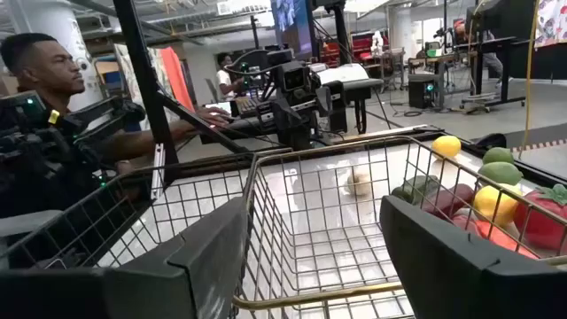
Q: What vertical offset, in the gripper frame, lies between the basket at (x=317, y=273) and the gripper's approach axis?
A. down: 196 mm
B. up: 196 mm
A: A. down: 196 mm
Q: Check whether the lemon at (x=487, y=195) sits less than 200 mm away from the jaw tips.
A. Yes
B. No
A: B. No
Q: distance left right from fingers to the basket at (x=317, y=273)?
A. left: 26 mm
B. right: 26 mm
A: B. right: 26 mm
Q: What's the z-distance of the basket at (x=317, y=273) from the camera?
A. 227 mm
B. 147 mm
C. 351 mm
A: C. 351 mm
Q: How much do the fingers need to go left or right to get in line with the cucumber at (x=423, y=185)?
A. right: 207 mm
B. left: 207 mm
A: A. right: 207 mm
